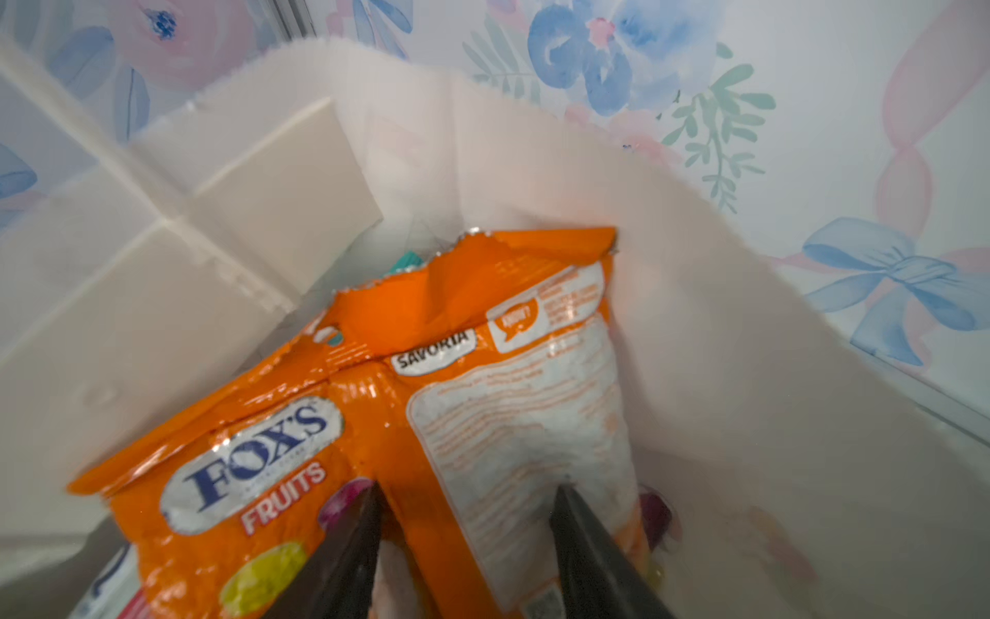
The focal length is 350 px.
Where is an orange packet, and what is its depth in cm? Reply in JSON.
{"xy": [445, 390], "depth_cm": 8.4}
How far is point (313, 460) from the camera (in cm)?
9.0
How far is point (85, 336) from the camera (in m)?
0.070
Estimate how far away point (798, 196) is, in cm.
28.3
